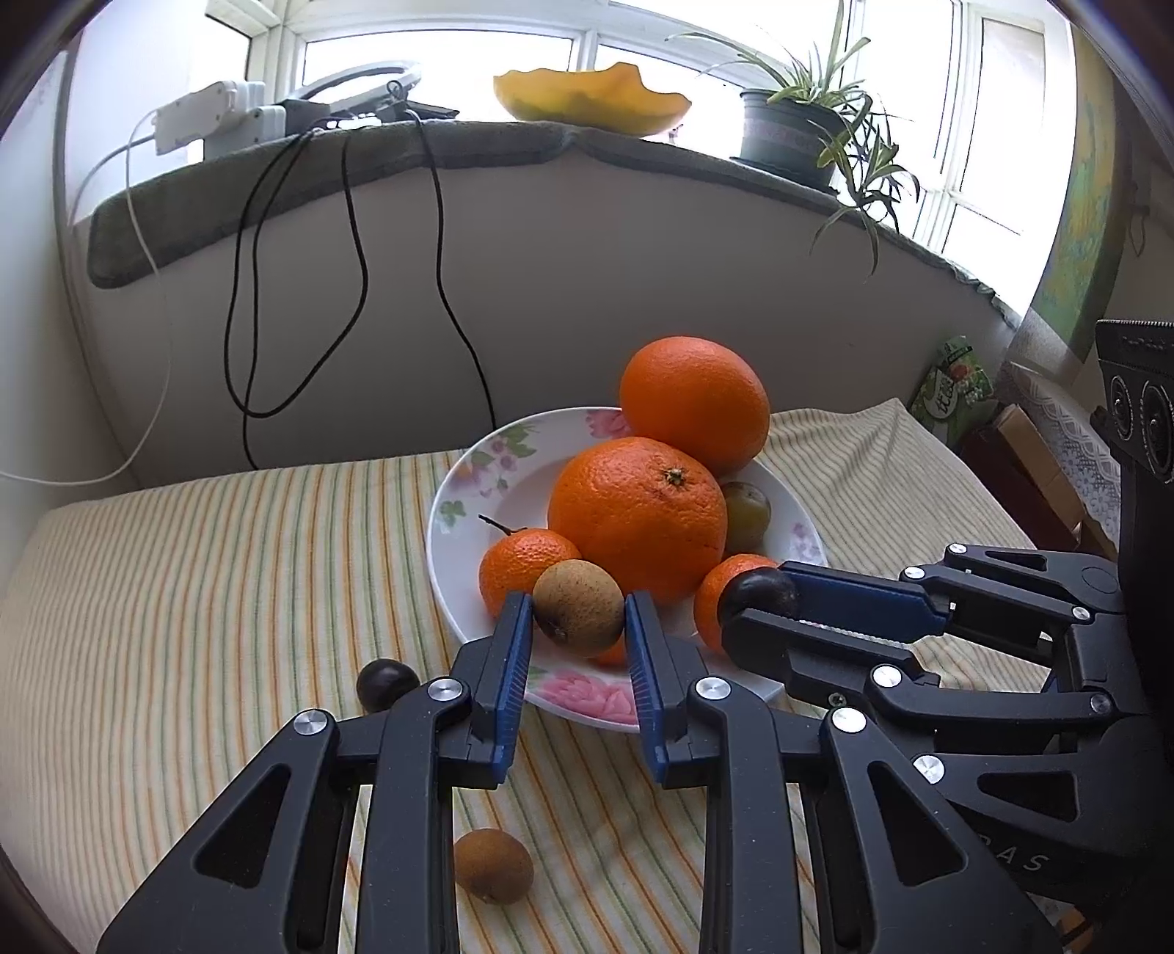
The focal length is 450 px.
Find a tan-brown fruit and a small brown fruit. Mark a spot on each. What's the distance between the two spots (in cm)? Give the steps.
Tan-brown fruit: at (491, 862), depth ≈ 9.6 cm
Small brown fruit: at (577, 597), depth ≈ 11.5 cm
Offset in the image plane ≈ 8.5 cm
Depth offset = 11.5 − 9.6 = 1.9 cm
Total distance = √(offset in the image plane² + depth offset²) = √(8.5² + 1.9²) = 8.7 cm
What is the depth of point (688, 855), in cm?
11.6
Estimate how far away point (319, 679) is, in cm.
14.8
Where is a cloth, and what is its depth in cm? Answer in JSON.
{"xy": [218, 627], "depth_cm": 14.9}
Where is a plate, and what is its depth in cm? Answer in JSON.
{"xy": [503, 478], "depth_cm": 21.4}
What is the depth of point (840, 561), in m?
0.231
